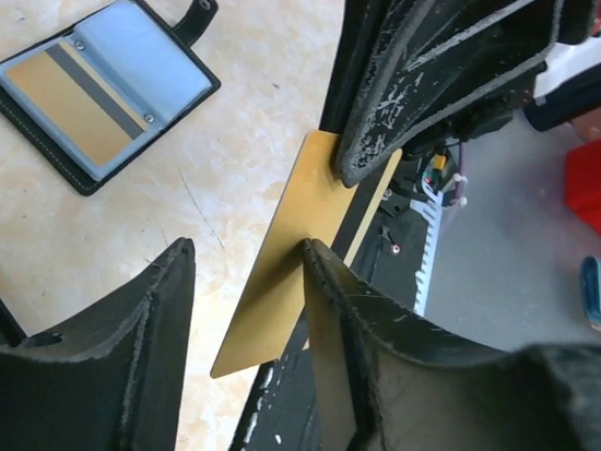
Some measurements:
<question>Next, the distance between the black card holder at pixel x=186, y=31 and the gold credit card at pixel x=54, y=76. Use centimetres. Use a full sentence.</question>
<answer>The black card holder at pixel x=186, y=31 and the gold credit card at pixel x=54, y=76 are 12.8cm apart.</answer>
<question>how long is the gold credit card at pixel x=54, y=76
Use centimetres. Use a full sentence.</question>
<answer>In real life, the gold credit card at pixel x=54, y=76 is about 8.4cm long.</answer>
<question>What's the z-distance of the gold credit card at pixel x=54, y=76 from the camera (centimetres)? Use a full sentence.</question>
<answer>The camera is separated from the gold credit card at pixel x=54, y=76 by 31.6cm.</answer>
